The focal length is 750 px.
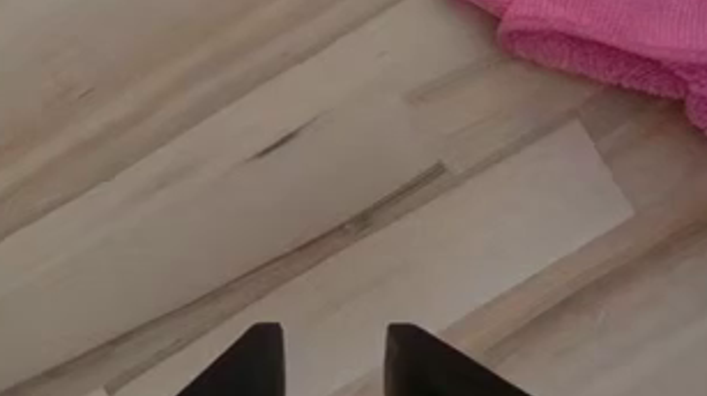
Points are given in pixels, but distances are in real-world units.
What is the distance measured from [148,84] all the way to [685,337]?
0.221 metres

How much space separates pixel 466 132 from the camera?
28.7 centimetres

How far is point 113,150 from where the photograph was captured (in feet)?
0.909

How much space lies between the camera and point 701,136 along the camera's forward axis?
0.292 m

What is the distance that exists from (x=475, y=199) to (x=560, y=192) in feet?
0.104

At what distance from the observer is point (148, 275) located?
0.275 metres

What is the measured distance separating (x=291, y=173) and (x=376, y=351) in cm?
7.4

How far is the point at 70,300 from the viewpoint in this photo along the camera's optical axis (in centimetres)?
27.2

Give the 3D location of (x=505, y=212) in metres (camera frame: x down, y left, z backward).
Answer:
(0.006, -0.055, -0.286)

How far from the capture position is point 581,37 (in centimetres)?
26.7

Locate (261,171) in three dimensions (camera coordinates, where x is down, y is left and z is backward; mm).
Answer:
(-10, 35, -280)

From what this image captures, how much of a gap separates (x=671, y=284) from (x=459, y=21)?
0.410 feet

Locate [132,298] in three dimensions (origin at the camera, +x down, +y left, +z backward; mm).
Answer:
(38, 84, -274)

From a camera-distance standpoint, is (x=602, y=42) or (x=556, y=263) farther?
(x=556, y=263)

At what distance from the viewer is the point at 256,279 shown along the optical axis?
27.7 cm

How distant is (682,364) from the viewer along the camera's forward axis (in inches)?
11.25

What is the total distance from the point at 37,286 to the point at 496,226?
0.174m

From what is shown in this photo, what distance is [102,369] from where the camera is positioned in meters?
0.271

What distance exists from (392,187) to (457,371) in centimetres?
19.6
